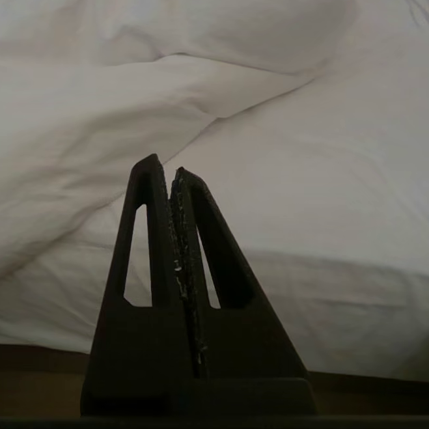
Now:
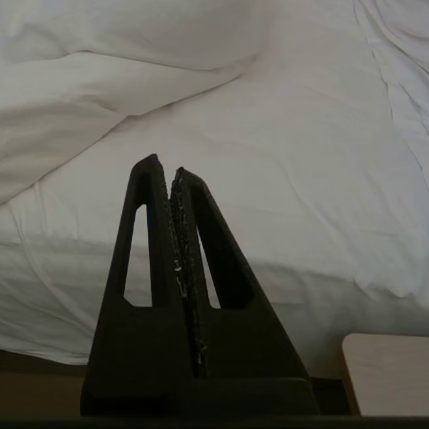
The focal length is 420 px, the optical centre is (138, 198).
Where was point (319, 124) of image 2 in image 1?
[404, 126]
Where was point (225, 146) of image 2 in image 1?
[315, 148]
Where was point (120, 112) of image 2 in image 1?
[212, 115]
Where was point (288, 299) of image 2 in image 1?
[391, 301]
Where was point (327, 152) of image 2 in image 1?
[418, 155]
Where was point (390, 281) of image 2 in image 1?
out of view
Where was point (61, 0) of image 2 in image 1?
[157, 3]
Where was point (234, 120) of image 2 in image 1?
[318, 122]
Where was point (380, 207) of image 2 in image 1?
out of view
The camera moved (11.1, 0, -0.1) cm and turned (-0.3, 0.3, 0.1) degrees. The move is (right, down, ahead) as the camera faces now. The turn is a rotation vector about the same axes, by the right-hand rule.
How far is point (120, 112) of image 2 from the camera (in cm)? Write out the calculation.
Match in image 1: (212, 115)
Lens distortion: small
With the camera's turn undone = (212, 115) rotated by (0.3, -0.3, -0.1) degrees = (210, 113)
Shift in x = 210 - 120 = 90 px
Pixels from centre = 210 - 138 = 72 px
Depth = (focal length × move right - pixels from centre × move ahead) / shift = (420 × 11.1 - 72 × (-0.1)) / 90 = (4662 - (-7.2)) / 90 = 4669.2 / 90 = 51.9 cm
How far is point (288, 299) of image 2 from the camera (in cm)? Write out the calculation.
Match in image 1: (391, 301)
Lens distortion: too large to triangulate
Depth by eye ≈ 45.3 cm
